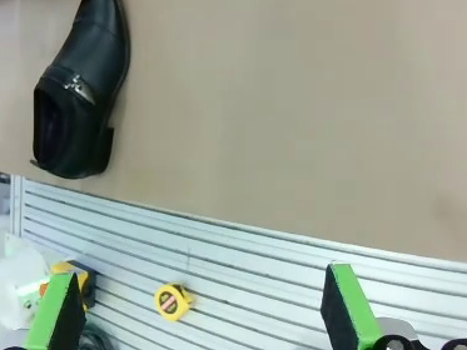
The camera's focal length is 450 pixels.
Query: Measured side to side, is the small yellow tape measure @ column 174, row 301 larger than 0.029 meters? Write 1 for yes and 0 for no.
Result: 1
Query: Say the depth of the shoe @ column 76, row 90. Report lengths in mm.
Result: ~549 millimeters
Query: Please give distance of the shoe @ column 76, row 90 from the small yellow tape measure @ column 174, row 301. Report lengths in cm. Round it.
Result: ~38 centimeters
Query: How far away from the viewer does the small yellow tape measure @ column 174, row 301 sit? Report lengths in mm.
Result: ~713 millimeters
